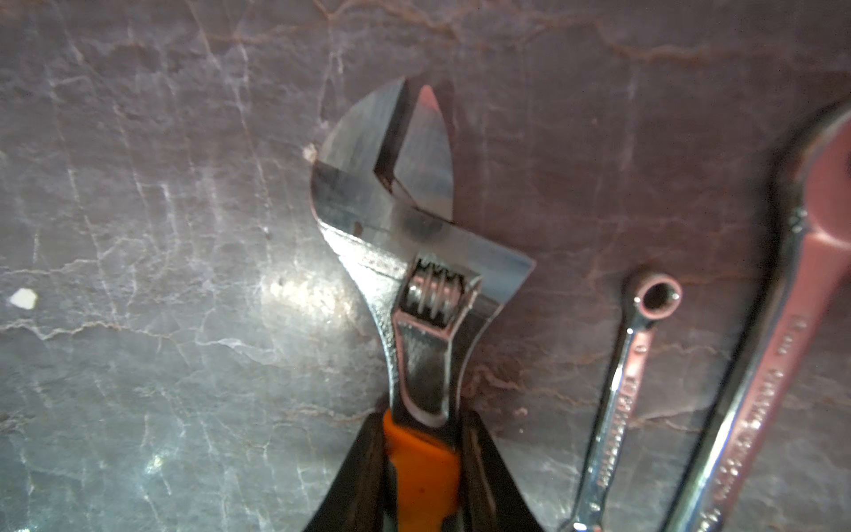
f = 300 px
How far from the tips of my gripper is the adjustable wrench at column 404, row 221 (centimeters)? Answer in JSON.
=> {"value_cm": 6.3}
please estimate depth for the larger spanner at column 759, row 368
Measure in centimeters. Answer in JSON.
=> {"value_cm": 8.6}
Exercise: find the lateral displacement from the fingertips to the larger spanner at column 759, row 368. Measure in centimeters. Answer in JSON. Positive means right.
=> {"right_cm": 9.8}
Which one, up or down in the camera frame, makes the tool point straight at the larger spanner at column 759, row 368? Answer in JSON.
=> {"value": "up"}
